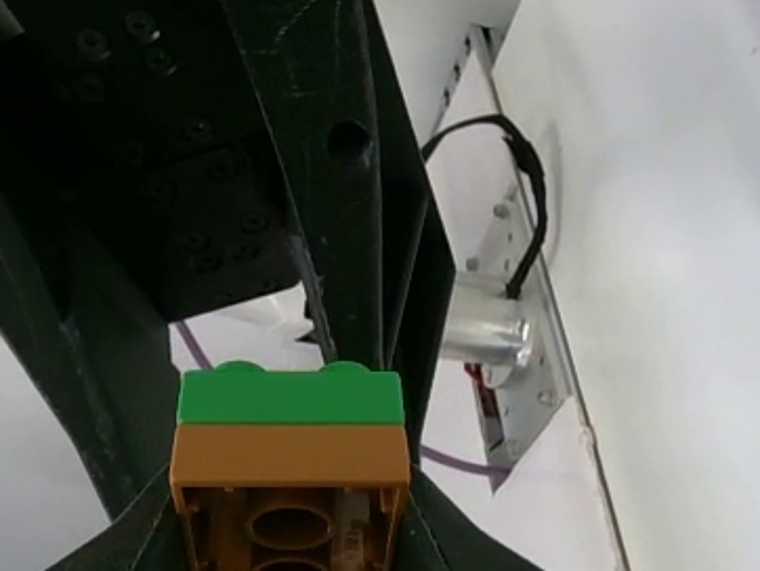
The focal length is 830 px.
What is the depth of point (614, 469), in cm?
46.7
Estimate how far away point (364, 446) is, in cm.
11.1
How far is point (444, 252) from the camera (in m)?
0.194
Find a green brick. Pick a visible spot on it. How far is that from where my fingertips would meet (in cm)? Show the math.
Where the fingertips would meet: pixel (293, 476), depth ≈ 14.9 cm
Green brick: pixel (236, 393), depth ≈ 11.6 cm
Forward = object depth − fingertip depth = 11.6 − 14.9 = -3.3 cm
Right of the fingertips ≈ -0.7 cm
Down from the fingertips ≈ -1.6 cm
Straight-line distance = √(forward² + right² + down²) = √((-3.3)² + (-0.7)² + (-1.6)²) = 3.7 cm
